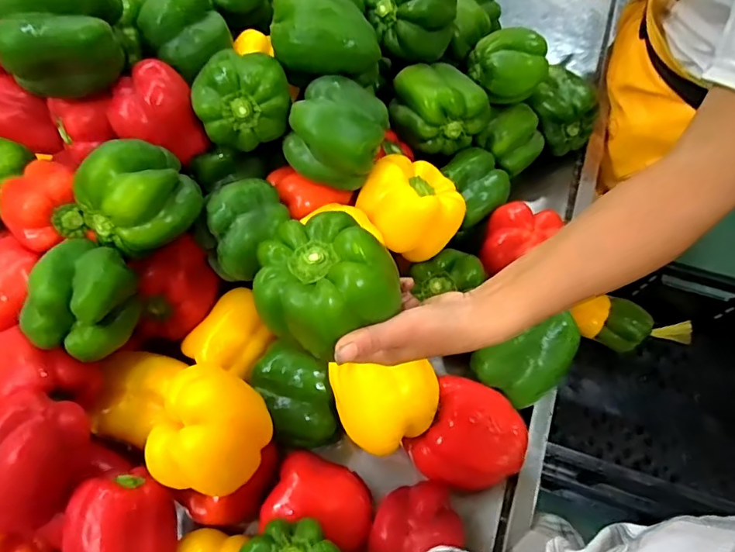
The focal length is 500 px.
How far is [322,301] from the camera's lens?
325 millimetres

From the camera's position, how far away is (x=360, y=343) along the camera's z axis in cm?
33.4

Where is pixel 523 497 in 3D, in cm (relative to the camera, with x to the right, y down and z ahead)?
(14.8, 21.0, 47.1)

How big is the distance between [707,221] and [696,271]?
0.59 m

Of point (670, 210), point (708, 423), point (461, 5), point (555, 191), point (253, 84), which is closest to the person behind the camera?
point (670, 210)

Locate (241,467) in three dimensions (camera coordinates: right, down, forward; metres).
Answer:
(-0.103, 0.156, 0.405)

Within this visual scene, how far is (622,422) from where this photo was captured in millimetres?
955

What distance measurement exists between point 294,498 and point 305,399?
84 mm

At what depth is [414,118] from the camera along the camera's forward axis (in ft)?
1.80

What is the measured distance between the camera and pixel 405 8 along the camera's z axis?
20.99 inches

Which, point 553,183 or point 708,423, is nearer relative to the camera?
point 553,183

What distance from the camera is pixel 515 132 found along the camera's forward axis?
58.7 centimetres

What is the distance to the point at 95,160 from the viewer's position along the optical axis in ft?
1.36

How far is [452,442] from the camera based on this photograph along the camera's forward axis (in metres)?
0.43

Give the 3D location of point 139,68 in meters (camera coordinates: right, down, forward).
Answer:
(-0.214, -0.195, 0.467)

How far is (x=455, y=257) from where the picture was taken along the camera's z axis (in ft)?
1.70

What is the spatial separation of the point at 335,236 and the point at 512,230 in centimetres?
26.0

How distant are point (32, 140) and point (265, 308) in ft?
1.47

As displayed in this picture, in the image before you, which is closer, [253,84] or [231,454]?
[231,454]

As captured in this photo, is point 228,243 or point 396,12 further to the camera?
point 396,12

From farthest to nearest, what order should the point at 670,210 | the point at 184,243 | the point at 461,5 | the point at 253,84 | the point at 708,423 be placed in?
the point at 708,423, the point at 461,5, the point at 184,243, the point at 253,84, the point at 670,210

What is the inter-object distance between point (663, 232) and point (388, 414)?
0.25m

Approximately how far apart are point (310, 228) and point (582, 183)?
411 mm
